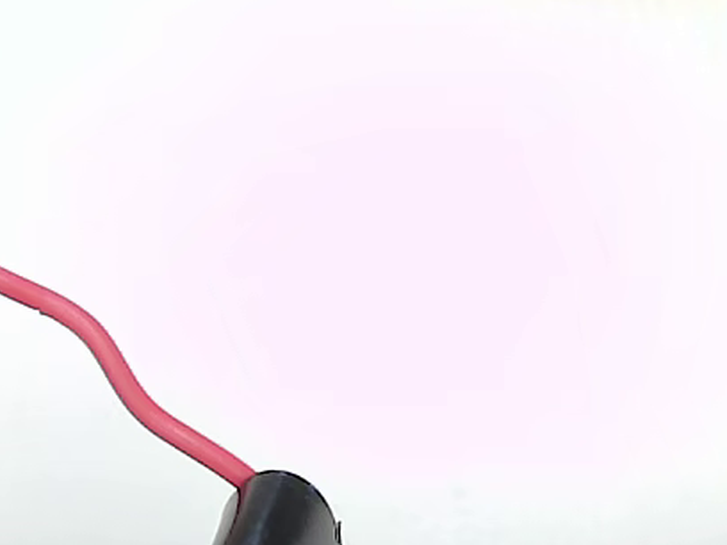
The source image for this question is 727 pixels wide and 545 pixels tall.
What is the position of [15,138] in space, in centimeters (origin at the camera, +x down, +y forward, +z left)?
(-2.8, 24.9, 7.4)

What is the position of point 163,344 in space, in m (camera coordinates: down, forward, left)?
(0.014, 0.234, 0.039)

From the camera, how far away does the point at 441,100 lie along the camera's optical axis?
0.878ft

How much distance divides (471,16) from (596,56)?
30 mm

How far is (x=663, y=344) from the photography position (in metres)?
0.246

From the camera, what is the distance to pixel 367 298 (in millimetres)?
246

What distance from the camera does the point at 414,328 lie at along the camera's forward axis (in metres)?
0.244

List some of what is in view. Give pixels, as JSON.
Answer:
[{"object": "red wire", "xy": [88, 337]}]

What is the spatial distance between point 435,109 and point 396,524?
0.093 m

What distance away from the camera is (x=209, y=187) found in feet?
0.816

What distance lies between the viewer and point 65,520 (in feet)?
0.715

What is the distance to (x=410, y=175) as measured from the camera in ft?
0.849

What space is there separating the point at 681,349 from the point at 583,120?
5.7 cm

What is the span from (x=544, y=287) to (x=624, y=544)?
0.185 ft

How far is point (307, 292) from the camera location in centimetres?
24.5
